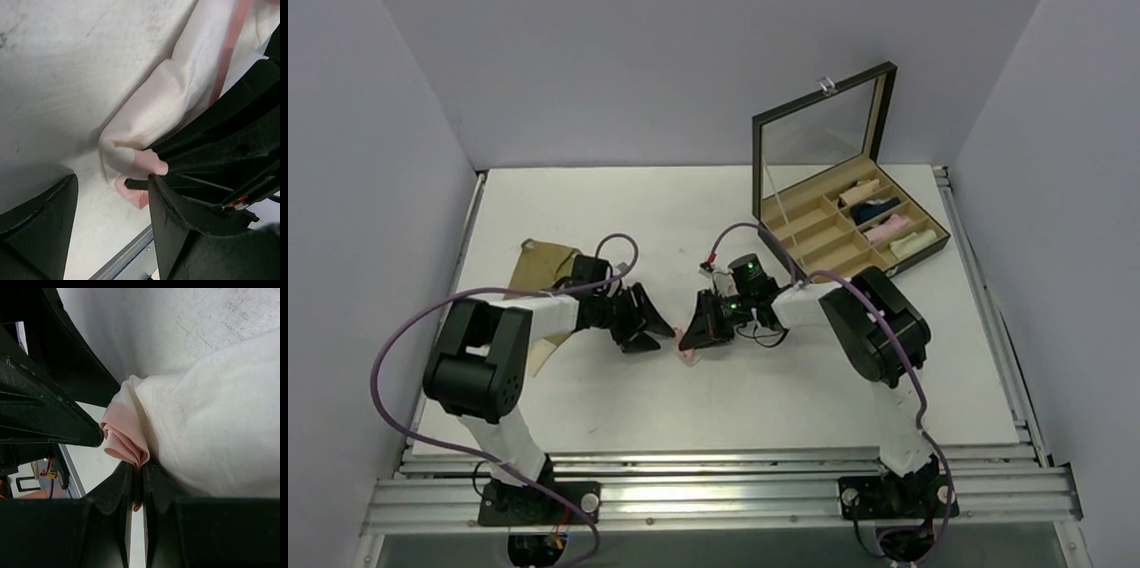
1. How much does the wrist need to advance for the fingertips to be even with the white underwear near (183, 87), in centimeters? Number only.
4.3
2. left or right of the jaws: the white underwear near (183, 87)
right
